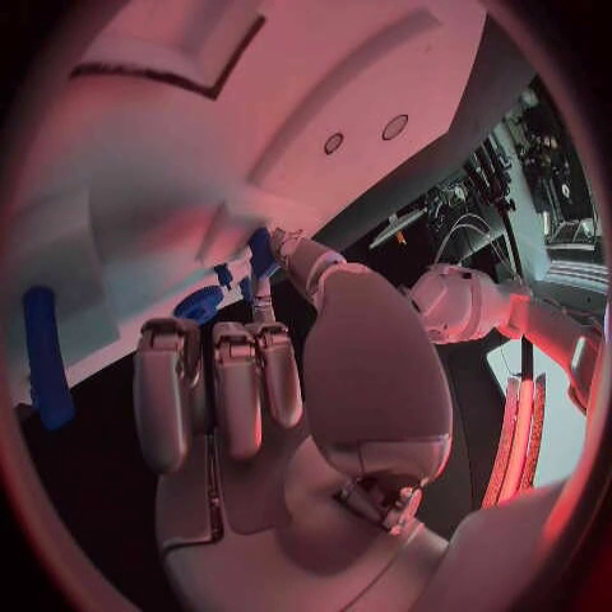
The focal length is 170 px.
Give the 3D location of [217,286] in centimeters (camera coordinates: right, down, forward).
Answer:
(-9.7, -1.8, 18.2)

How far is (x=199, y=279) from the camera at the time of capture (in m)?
0.145

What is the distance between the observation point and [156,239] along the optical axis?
68mm

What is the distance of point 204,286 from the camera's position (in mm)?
164

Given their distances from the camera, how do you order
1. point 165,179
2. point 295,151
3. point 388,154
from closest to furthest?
point 165,179, point 295,151, point 388,154

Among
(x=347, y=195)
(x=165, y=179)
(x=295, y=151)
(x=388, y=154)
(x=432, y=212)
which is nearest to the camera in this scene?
(x=165, y=179)

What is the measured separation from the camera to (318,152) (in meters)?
0.077

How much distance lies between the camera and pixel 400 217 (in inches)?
49.22

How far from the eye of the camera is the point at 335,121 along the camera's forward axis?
6.2 centimetres

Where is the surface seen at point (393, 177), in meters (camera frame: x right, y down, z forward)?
(0.123, -0.138, 0.188)

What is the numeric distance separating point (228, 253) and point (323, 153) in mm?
86

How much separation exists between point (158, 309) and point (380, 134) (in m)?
0.214

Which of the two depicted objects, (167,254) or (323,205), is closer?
(167,254)

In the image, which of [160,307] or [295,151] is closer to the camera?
[295,151]

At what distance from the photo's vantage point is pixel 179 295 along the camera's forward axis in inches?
5.49

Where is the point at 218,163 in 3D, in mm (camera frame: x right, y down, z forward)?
(-36, -50, 60)

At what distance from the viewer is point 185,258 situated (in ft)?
0.333

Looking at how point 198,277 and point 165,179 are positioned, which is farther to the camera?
point 198,277

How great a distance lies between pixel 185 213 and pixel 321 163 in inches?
3.11

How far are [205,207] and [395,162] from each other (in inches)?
7.05

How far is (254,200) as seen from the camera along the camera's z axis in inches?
3.72

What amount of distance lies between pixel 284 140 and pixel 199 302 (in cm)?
14.8

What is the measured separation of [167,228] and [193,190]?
0.075ft
